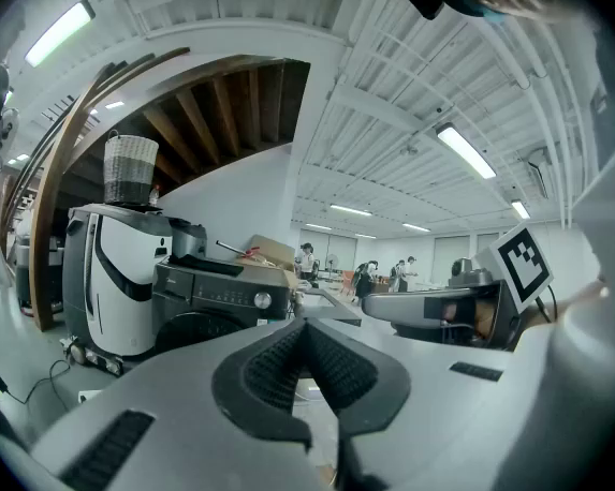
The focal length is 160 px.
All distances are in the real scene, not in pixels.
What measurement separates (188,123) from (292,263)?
1.816 m

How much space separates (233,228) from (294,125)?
157.0cm

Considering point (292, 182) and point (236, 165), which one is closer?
point (236, 165)

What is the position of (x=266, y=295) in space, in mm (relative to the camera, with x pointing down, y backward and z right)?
(197, -611, -158)

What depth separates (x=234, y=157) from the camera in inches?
72.73

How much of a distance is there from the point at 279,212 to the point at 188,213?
1207mm

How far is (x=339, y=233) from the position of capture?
17.408 ft

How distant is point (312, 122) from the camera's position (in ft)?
4.823

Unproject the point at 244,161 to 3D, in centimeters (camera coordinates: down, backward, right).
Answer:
(-112.1, -190.9, -84.1)

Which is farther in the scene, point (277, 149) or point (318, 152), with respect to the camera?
point (318, 152)

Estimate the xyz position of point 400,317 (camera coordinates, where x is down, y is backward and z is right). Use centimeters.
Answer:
(6.5, -12.7, 8.2)

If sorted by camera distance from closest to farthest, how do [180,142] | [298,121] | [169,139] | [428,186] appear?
[169,139], [180,142], [298,121], [428,186]

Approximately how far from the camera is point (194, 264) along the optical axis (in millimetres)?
669

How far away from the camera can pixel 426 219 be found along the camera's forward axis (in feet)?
14.423

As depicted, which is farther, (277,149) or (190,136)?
(277,149)

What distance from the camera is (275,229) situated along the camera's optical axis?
214.6 cm

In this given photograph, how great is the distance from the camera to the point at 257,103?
1.202 m

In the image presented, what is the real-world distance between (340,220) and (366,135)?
3325 mm

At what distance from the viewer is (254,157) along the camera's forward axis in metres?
1.949

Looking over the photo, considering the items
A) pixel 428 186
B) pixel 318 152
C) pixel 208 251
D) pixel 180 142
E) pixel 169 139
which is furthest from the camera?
pixel 428 186

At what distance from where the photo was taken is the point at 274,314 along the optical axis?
62.2cm

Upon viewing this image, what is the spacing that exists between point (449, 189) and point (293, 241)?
169.23 inches

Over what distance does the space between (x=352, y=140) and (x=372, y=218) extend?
3.324 meters
